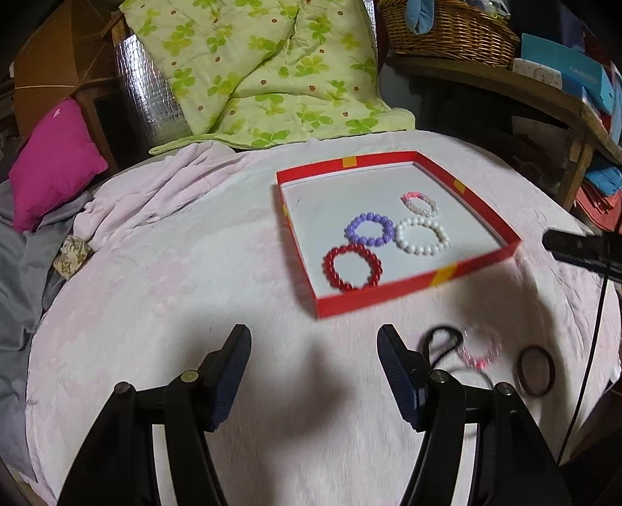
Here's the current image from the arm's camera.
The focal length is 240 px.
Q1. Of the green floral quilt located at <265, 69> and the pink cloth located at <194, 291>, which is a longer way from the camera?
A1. the green floral quilt

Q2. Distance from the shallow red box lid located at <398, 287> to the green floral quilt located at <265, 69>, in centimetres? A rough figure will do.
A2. approx. 83cm

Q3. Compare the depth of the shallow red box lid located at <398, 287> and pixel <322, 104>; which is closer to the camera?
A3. the shallow red box lid located at <398, 287>

